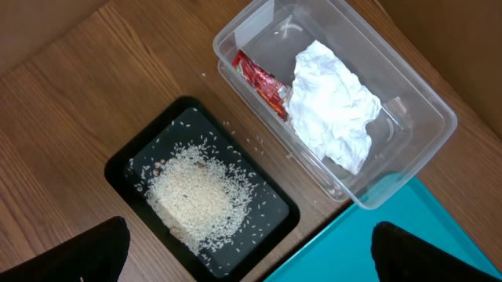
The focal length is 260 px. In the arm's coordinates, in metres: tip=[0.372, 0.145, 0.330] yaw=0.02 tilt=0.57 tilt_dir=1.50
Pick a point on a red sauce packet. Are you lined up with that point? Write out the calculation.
Red sauce packet: at (271, 89)
Spot straight below the gripper: (239, 184)
Error right in the image ≈ 0.050 m
Error up in the image ≈ 0.159 m
Image right, in the arm's axes = (cos(yaw), sin(yaw)) = (cos(0.02), sin(0.02)) = (1.000, 0.020)
Image up, in the arm's axes = (-sin(yaw), cos(yaw)) = (-0.020, 1.000)
Move = error right * image right + error up * image up = 0.050 * (1.000, 0.020) + 0.159 * (-0.020, 1.000) = (0.047, 0.160) m
New position = tip + move = (0.372, 0.145) + (0.047, 0.160) = (0.419, 0.305) m
Length of the move = sqrt(0.047^2 + 0.160^2) = 0.167 m
Lined up (within 0.02 m)? 0.167 >= 0.02, so no
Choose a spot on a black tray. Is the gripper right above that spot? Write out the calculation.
Black tray: at (274, 218)
Spot straight below the gripper: (239, 184)
Error right in the image ≈ 0.060 m
Error up in the image ≈ -0.057 m
Image right, in the arm's axes = (cos(yaw), sin(yaw)) = (cos(0.02), sin(0.02)) = (1.000, 0.020)
Image up, in the arm's axes = (-sin(yaw), cos(yaw)) = (-0.020, 1.000)
Move = error right * image right + error up * image up = 0.060 * (1.000, 0.020) + (-0.057) * (-0.020, 1.000) = (0.061, -0.056) m
New position = tip + move = (0.372, 0.145) + (0.061, -0.056) = (0.433, 0.089) m
Length of the move = sqrt(0.061^2 + (-0.056)^2) = 0.083 m
Lined up (within 0.02 m)? 0.083 >= 0.02, so no
